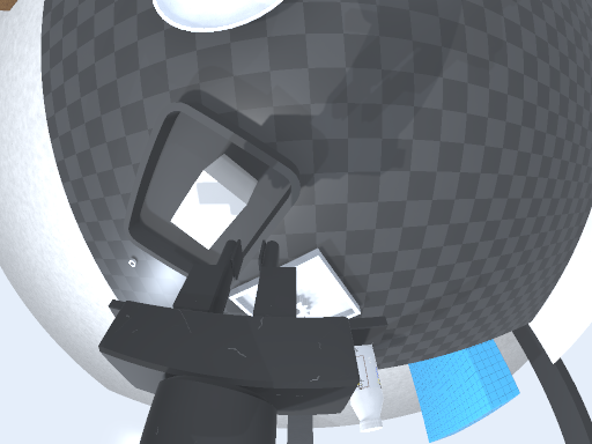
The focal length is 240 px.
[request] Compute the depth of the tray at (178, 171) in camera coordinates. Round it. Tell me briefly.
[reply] Somewhere near 20 cm.
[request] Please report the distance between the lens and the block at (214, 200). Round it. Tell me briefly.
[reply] The depth is 16 cm.
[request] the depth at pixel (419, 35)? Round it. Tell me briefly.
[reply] 14 cm from the camera.
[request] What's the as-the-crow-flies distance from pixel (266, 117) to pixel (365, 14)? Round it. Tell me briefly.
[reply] The distance is about 13 cm.
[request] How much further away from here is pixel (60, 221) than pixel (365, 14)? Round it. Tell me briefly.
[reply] by 92 cm
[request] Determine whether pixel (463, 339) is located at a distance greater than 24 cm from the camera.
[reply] yep
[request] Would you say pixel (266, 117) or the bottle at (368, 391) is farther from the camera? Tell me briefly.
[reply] I think the bottle at (368, 391).
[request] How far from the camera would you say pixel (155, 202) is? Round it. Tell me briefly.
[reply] Its depth is about 22 cm.
